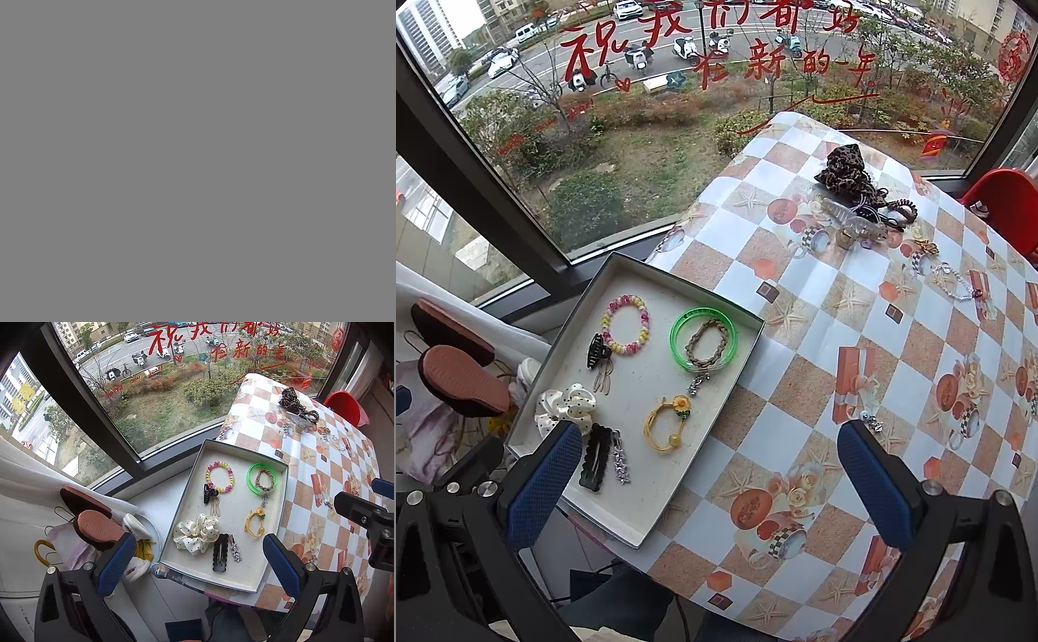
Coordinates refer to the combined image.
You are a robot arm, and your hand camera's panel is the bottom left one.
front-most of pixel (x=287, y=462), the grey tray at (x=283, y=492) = the grey tray at (x=283, y=492)
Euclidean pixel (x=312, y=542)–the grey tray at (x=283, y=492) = 160mm
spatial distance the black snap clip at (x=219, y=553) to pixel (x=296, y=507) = 218mm
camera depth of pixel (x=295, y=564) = 68mm
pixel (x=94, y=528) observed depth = 328mm
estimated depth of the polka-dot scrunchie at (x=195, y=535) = 293mm
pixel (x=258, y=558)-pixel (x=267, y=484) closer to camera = pixel (x=258, y=558)
